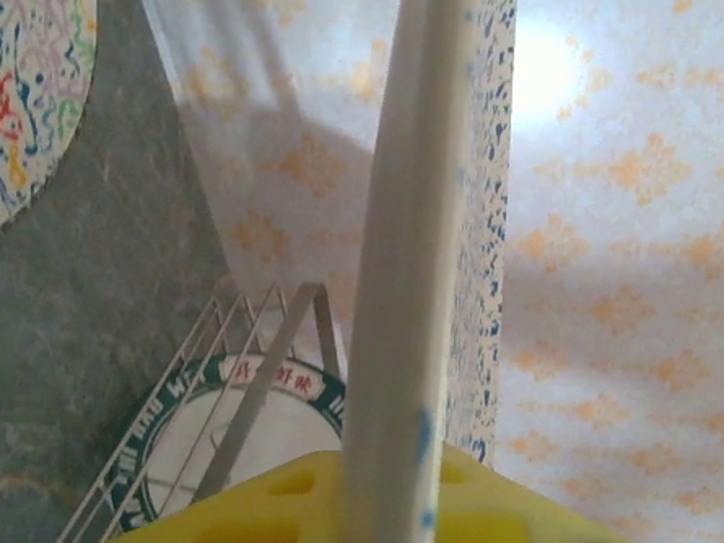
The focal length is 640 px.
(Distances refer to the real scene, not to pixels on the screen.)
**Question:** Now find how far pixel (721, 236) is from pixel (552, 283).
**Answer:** 13.1 centimeters

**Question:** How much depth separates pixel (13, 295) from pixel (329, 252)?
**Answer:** 22.5 centimeters

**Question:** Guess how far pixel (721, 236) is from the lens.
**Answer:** 47.3 centimeters

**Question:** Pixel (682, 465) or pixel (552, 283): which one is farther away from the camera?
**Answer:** pixel (682, 465)

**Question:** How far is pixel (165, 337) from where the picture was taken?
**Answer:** 48.5 centimeters

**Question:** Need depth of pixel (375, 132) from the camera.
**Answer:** 46.8 centimeters

